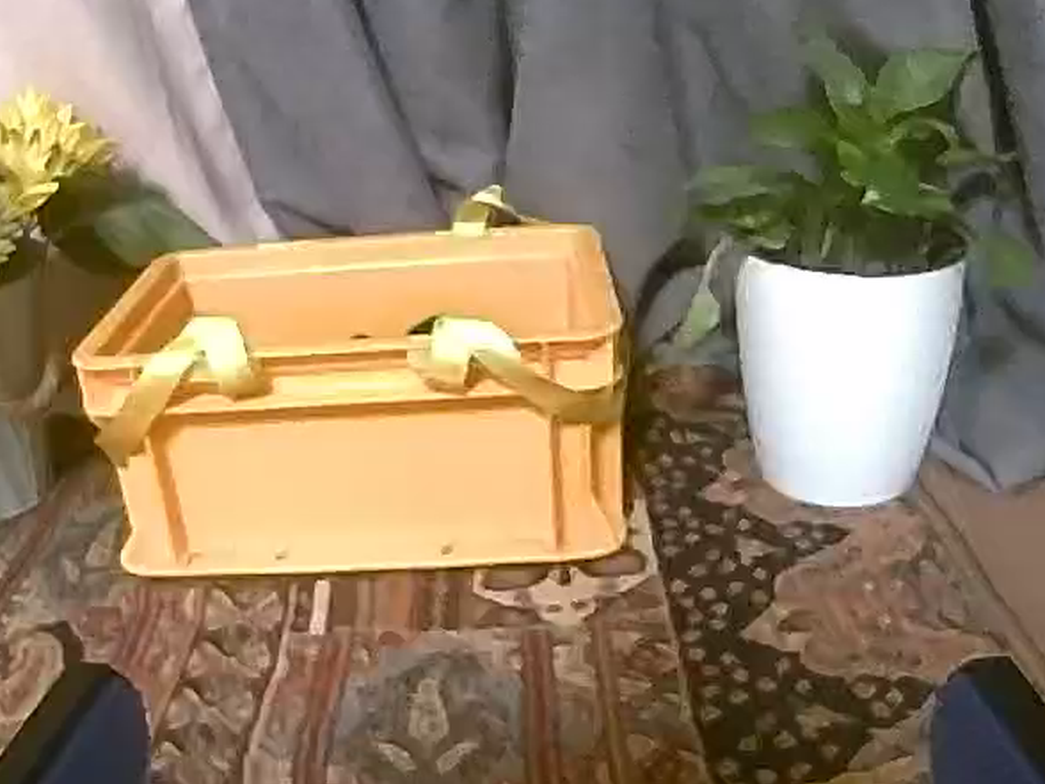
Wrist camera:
Grasp planning: width of the orange bin seen at 388,397? No need to be exact. Answer: Approximately 28 cm.
Distance between the white potted plant seen at 861,228 and the orange bin seen at 388,397 please
No need to be exact. Answer: About 28 cm apart.
